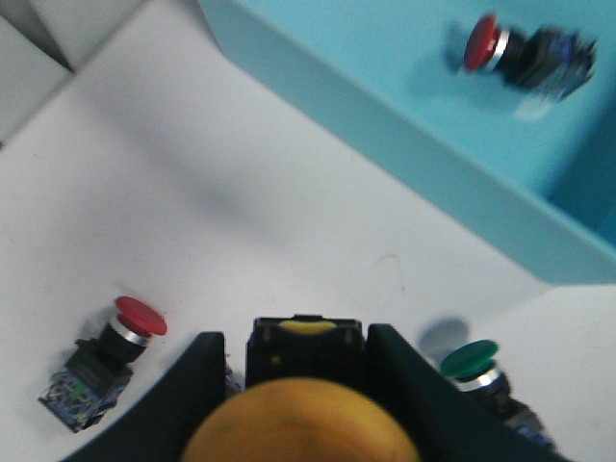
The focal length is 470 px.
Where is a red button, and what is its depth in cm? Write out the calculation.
Position in the image: (136, 317)
Edge pixels: (115, 304), (165, 332)
Size in the image = √((165 − 115)² + (332 − 304)²) = 57 px
Actual size ≈ 3.5 cm
Distance from the camera = focal length × actual size / size in the image = 470 × 3.5 / 57 = 28.9 cm
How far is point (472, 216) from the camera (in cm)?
29.8
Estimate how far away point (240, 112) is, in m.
0.345
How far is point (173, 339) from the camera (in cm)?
31.1
